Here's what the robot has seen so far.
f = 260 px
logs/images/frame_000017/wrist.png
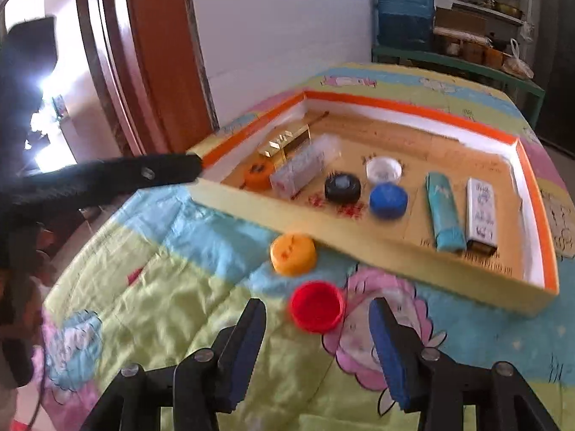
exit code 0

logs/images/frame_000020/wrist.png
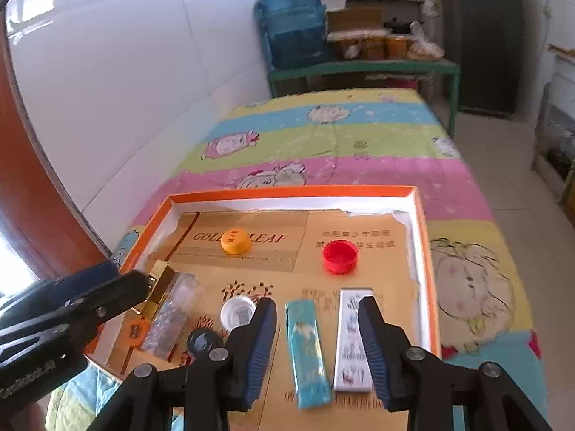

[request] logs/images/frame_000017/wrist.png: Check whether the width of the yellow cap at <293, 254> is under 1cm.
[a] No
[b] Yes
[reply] a
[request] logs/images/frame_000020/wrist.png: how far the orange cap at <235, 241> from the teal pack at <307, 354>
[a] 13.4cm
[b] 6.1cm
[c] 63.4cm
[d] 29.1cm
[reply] a
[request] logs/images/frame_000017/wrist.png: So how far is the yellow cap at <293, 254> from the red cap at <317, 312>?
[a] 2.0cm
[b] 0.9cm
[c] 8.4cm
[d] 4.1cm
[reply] d
